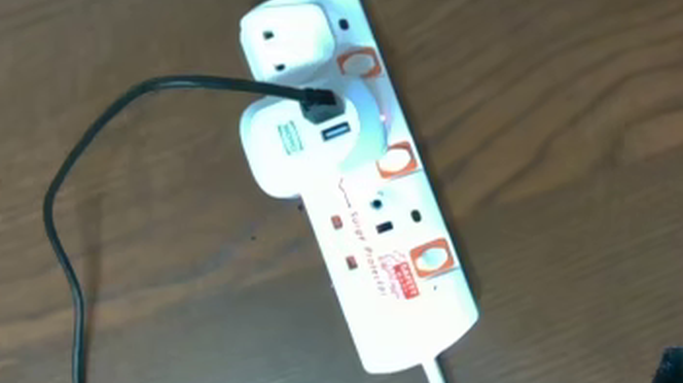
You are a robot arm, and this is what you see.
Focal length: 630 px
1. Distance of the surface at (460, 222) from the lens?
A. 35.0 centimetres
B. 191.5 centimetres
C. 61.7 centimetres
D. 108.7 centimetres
A
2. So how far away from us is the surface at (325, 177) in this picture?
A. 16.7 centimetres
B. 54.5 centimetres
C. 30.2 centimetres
C
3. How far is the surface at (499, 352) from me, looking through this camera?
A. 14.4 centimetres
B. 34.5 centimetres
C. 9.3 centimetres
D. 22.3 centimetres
B
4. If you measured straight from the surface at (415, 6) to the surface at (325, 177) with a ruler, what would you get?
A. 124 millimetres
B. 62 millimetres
A
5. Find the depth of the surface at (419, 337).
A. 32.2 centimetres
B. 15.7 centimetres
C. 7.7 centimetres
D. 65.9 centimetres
A
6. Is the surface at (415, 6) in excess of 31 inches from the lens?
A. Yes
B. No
B
